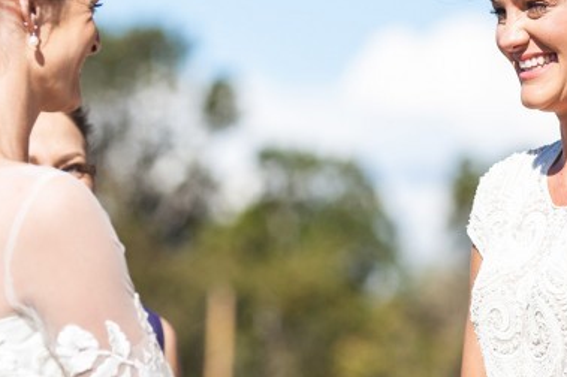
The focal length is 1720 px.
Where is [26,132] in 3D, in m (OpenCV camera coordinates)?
(-0.48, -0.11, 3.24)

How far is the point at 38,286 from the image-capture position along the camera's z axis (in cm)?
301

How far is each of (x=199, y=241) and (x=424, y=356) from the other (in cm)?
1373

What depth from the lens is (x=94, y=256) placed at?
304 cm

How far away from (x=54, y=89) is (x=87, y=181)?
190 cm

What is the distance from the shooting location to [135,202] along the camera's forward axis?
194 feet

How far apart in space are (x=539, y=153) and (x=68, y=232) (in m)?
1.53

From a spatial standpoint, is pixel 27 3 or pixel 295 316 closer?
pixel 27 3

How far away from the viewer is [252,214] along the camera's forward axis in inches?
2295

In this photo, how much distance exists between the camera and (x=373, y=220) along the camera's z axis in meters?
63.4

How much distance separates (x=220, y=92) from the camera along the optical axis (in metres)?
62.4

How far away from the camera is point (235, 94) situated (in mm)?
62660

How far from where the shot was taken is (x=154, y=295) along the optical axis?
1812 inches

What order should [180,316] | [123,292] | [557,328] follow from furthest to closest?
[180,316] > [557,328] > [123,292]

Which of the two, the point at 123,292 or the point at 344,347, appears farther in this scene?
the point at 344,347

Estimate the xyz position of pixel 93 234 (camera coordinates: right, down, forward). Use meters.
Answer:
(-0.34, 0.08, 3.04)

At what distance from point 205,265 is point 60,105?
153 feet

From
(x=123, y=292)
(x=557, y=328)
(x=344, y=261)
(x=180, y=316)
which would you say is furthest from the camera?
(x=344, y=261)

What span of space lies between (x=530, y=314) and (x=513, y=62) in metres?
0.59

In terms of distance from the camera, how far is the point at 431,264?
5661 cm

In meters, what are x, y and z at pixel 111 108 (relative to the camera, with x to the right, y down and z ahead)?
(-6.23, -2.90, 62.43)

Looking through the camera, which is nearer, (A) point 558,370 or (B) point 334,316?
(A) point 558,370

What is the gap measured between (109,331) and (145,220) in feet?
185
